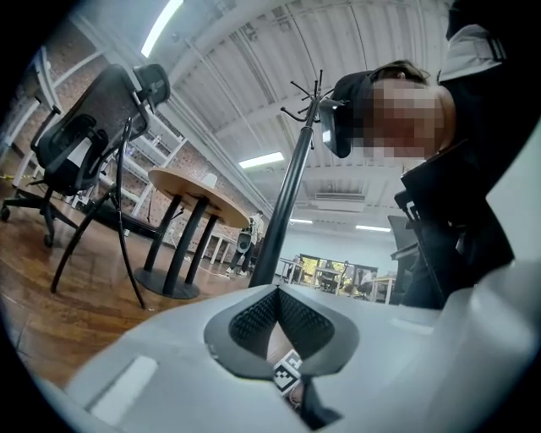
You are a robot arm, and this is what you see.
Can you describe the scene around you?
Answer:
I'm in a large indoor space, like an office or workshop, with a high white ceiling and bright strip lights. A person in dark clothes and a cap leans in on the right, near a tall black coat stand, while a round table and a black office chair are on the left. My dark gripper fingers are at the bottom, over a pale surface, with more furniture and another person in the background.
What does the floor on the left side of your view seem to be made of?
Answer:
Brown wood or wood-look planks.
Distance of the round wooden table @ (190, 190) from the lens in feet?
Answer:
2.4
